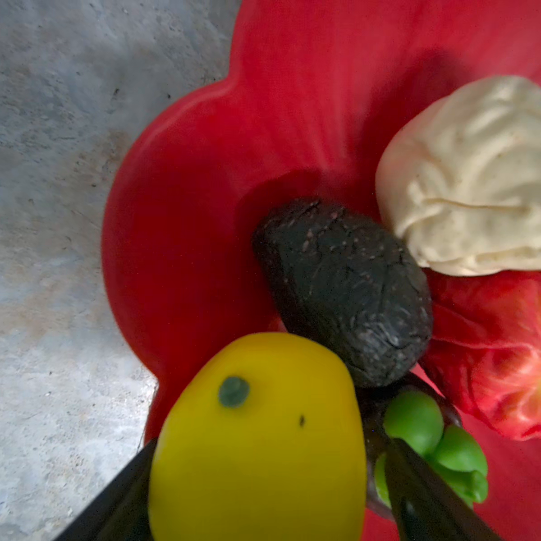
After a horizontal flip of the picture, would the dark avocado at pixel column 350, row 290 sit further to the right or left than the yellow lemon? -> left
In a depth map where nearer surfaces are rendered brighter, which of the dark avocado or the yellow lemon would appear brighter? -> the yellow lemon
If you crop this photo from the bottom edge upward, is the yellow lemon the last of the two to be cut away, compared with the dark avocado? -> no
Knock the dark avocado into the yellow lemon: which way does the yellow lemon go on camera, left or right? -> left
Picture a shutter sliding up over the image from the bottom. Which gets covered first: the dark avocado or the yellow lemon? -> the yellow lemon
